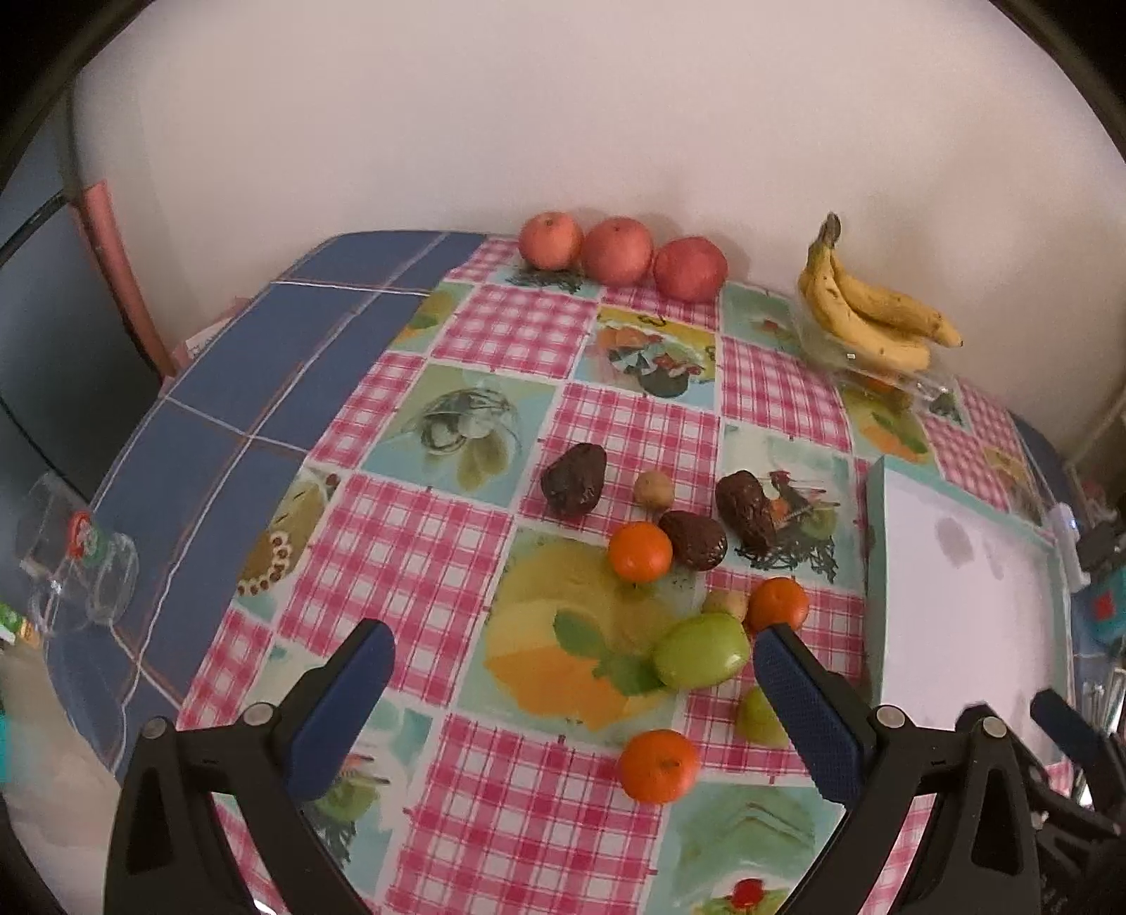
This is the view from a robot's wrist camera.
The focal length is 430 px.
Width across the dark wrinkled fruit at pixel (x=572, y=481), please.
A: 15.7 cm
B: 3.4 cm
C: 7.3 cm
B
How far into the scene is the green fruit at pixel (x=705, y=650), counting from the camera?
A: 19.6 cm
B: 9.6 cm
A
Distance of the dark wrinkled fruit at pixel (x=572, y=481) from the lens?
A: 24.8 cm
B: 36.3 cm
A
In the actual world, the dark wrinkled fruit at pixel (x=572, y=481) is how far from the green fruit at pixel (x=705, y=650)?
A: 11.8 cm
B: 24.3 cm
A
